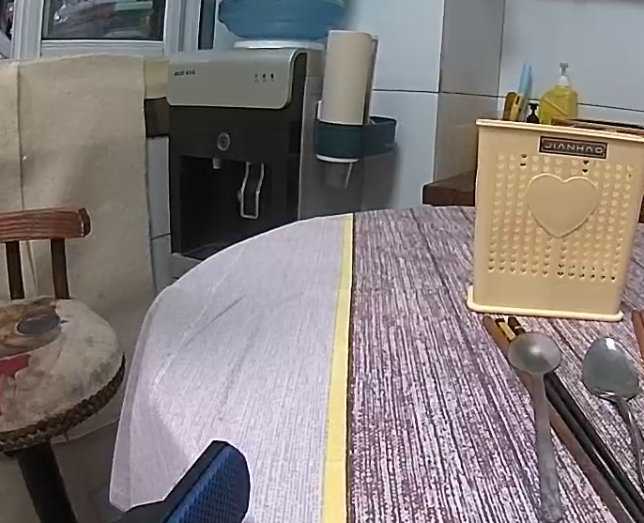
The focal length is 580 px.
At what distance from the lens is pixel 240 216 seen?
111.2 cm

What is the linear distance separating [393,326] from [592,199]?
0.601ft

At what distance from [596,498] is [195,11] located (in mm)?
1243

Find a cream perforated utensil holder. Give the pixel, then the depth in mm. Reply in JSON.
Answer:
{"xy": [554, 222], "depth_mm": 420}

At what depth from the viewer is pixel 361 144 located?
3.336 feet

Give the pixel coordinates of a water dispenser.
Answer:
(253,156)

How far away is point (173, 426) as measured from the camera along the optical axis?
1.001ft

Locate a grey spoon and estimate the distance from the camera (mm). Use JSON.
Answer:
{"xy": [542, 414], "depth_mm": 293}

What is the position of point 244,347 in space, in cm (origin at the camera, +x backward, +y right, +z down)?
(-40.0, -5.6, 5.9)

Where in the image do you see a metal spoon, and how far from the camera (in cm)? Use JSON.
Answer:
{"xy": [620, 400], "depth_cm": 30.3}

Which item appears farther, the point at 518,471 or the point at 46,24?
the point at 46,24

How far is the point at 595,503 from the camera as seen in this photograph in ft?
0.737

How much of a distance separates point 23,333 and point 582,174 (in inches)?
26.18

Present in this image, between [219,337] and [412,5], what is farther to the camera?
[412,5]

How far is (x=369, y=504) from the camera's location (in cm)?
24.1

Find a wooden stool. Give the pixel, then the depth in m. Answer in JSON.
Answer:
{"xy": [9, 362], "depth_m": 0.593}

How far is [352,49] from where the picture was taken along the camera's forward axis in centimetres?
95.1

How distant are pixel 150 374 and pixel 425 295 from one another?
0.250 m

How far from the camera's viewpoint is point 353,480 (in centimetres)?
25.9

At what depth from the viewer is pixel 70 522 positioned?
27.49 inches

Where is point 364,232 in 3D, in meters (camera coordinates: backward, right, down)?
(-0.708, 0.052, -0.036)
